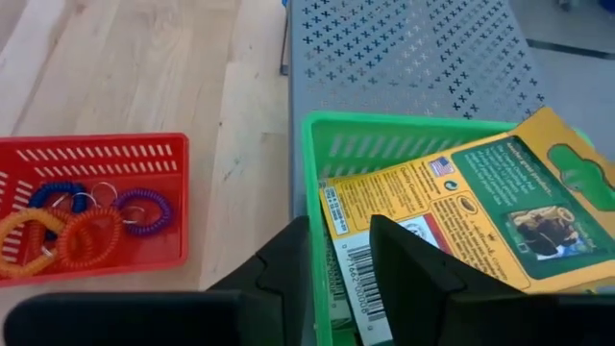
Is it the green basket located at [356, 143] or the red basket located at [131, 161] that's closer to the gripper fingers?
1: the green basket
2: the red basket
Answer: 1
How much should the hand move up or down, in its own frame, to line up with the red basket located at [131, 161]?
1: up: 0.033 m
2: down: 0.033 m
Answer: 2
